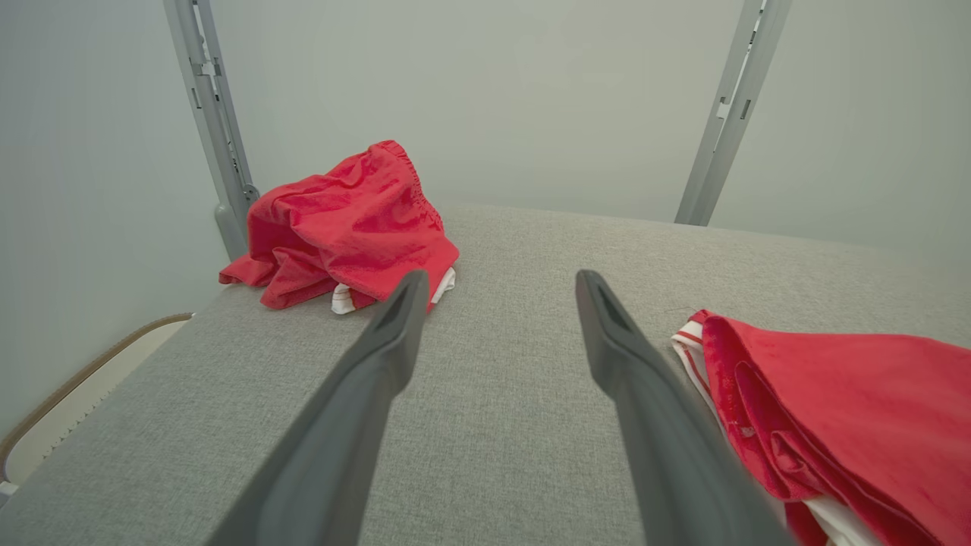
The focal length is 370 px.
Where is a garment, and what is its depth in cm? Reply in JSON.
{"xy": [345, 226], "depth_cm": 26.9}
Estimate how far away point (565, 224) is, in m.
0.46
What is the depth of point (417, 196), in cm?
35.4
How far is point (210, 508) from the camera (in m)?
0.18
